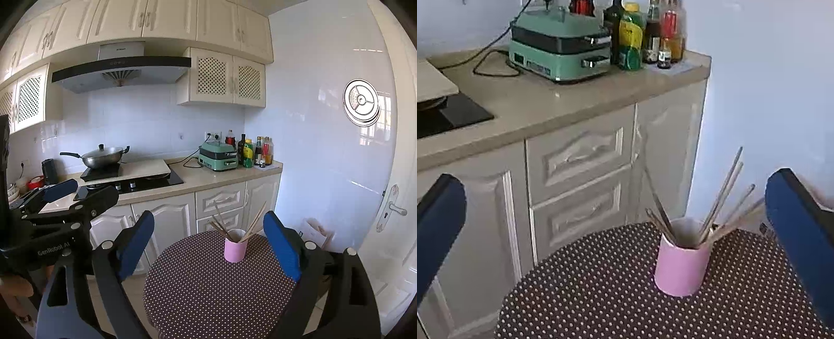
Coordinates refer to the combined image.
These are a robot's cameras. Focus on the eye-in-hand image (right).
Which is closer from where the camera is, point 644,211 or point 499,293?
point 499,293

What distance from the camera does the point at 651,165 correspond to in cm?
140.8

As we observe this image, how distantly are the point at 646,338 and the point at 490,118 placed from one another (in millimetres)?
646

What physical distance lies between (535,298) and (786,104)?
1065 millimetres

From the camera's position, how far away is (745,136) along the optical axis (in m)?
1.432

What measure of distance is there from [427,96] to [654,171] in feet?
2.830

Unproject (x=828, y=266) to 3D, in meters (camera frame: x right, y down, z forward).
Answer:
(0.050, 0.027, 0.087)

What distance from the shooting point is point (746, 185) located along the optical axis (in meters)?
1.503

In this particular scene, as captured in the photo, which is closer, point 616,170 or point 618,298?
point 618,298

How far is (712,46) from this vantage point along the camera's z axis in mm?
1389

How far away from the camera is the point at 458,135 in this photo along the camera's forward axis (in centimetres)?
83.1

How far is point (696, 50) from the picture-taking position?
56.65 inches

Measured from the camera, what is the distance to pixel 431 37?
1.156 meters

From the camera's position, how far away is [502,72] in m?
1.212

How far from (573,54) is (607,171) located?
0.381 meters

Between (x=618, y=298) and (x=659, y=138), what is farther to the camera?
(x=659, y=138)

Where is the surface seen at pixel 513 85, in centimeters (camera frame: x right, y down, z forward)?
(-34.5, -24.9, 113.7)
